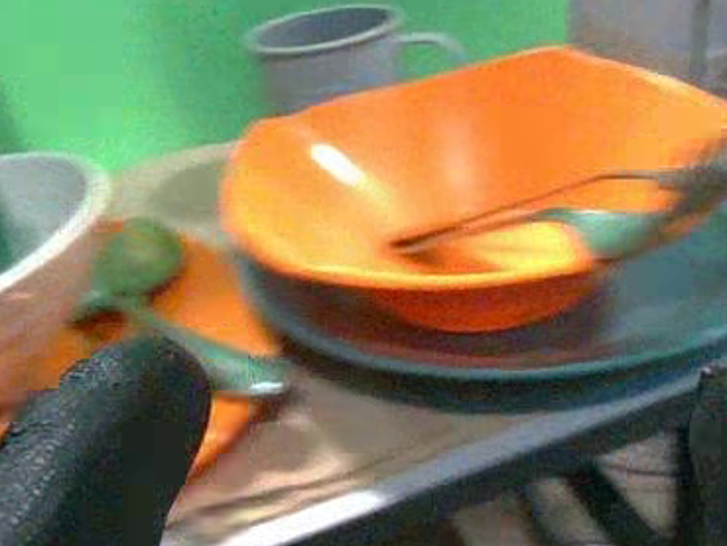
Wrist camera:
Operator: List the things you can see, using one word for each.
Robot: Bowl, plate, mug, utensils, tray
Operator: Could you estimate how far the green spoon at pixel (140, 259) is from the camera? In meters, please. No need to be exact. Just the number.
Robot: 0.35
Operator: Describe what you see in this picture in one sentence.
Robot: A blurry close-up shows an orange bowl with utensils in it resting on a dark teal plate, with a grey mug behind it, other dishes and a round green item to the left, and a green background.
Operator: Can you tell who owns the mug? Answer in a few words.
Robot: No, the photo can't show that.
